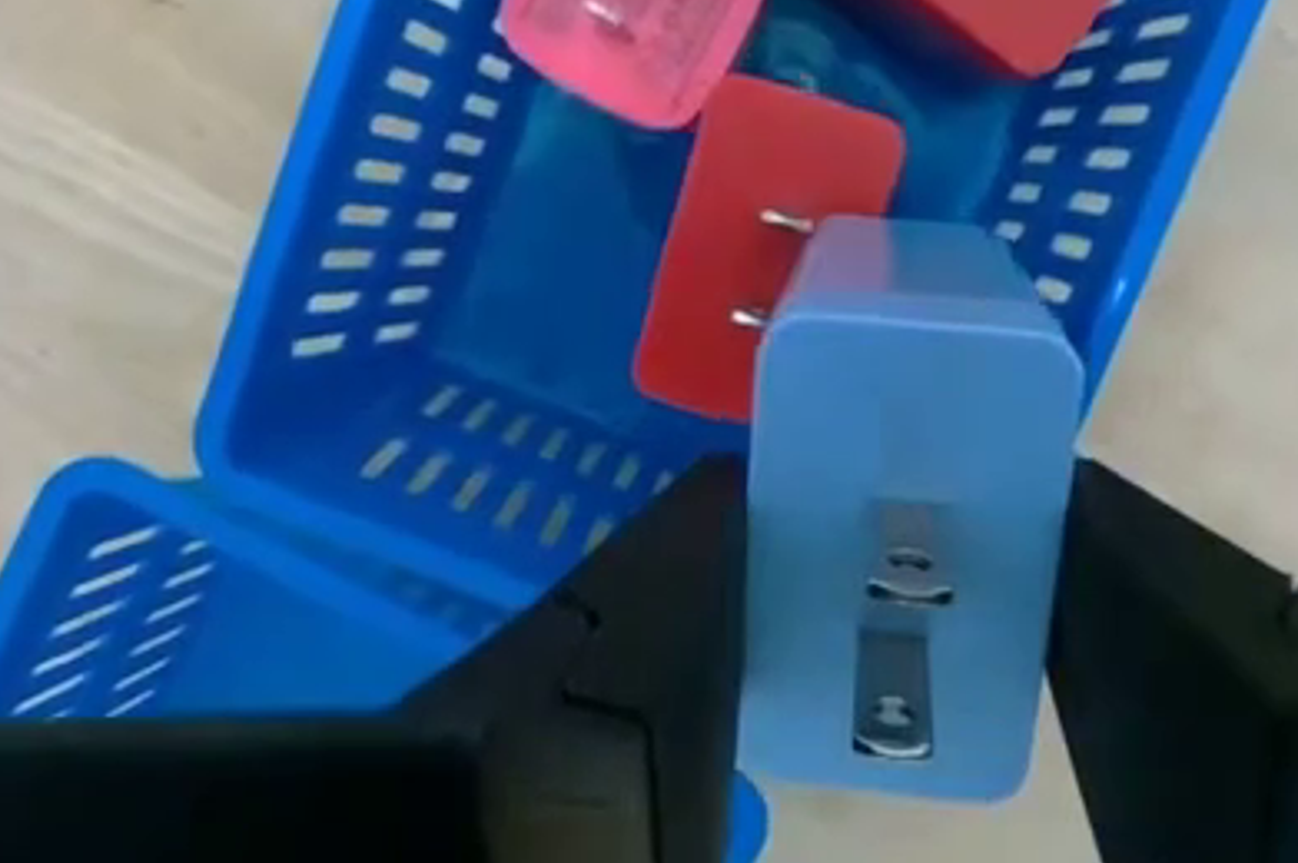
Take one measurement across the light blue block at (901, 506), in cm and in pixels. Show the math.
Physical span ≈ 2.6 cm
Opposite edges: (750, 489), (1060, 524)
Span in the image = √((1060 − 750)² + (524 − 489)²) = 312 px
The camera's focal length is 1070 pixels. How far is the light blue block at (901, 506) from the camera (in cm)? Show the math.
Depth = focal length × physical span ÷ span in the image = 1070 × 2.6 ÷ 312 = 8.9 cm
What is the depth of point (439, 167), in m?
0.172
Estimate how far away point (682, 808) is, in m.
0.072
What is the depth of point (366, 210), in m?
0.163
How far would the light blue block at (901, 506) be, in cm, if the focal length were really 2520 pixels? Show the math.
Depth = focal length × physical span ÷ span in the image = 2520 × 2.6 ÷ 312 = 21.0 cm
